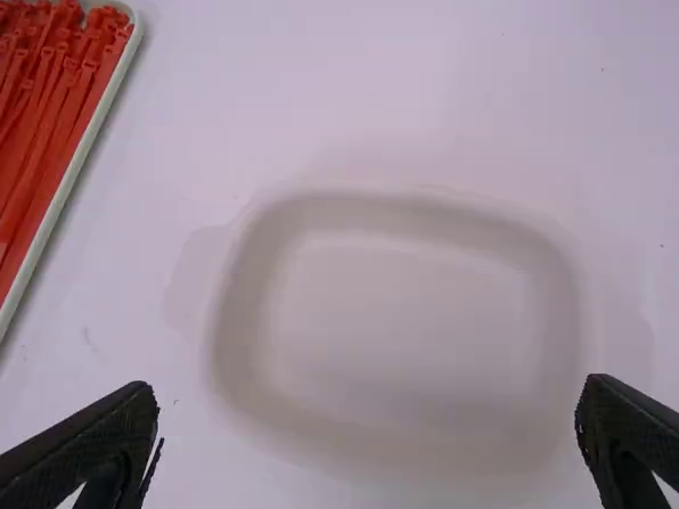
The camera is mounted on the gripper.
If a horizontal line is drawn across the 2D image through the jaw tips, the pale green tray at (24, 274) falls above it.
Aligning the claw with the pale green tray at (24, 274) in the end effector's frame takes 22.1 centimetres to the left and 7.1 centimetres down.
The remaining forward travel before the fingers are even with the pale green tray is 17.5 centimetres.
